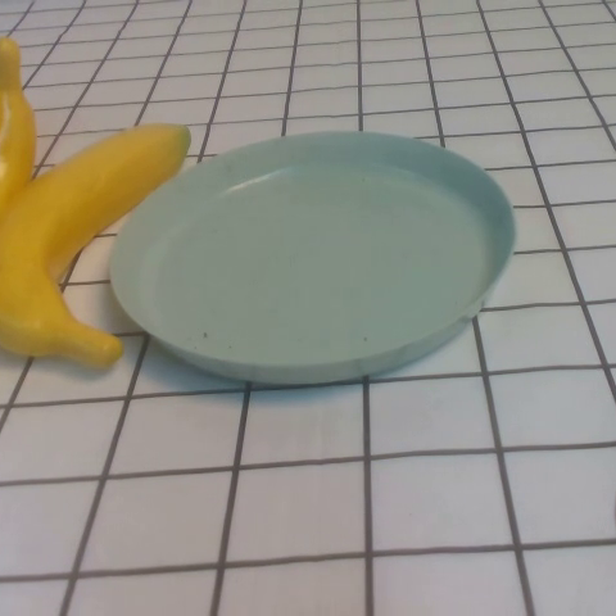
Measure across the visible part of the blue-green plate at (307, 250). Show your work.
Physical size ≈ 18.3 cm
Edges: (116, 295), (514, 222)
Size in the image = √((514 - 116)² + (295 - 222)²) = 405 px
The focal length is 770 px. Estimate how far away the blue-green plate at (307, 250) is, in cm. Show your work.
Depth = focal length × physical size / size in the image = 770 × 18.3 / 405 = 34.8 cm
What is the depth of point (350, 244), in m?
0.378
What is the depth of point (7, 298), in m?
0.315
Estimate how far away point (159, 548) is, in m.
0.256
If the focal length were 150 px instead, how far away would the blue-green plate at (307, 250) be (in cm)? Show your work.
Depth = focal length × physical size / size in the image = 150 × 18.3 / 405 = 6.8 cm
